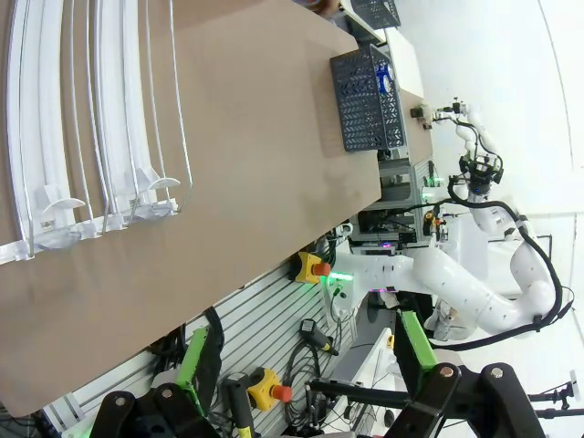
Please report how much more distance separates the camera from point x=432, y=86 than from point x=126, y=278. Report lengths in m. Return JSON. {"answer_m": 3.42}
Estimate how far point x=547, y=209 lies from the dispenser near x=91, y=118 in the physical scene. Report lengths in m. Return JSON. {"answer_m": 4.38}
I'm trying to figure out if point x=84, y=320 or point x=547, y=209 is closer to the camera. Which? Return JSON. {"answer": "point x=84, y=320"}
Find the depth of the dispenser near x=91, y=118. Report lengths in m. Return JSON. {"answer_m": 0.31}
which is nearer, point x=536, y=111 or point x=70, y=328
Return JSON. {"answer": "point x=70, y=328"}
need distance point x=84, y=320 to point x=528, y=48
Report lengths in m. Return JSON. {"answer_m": 4.75}
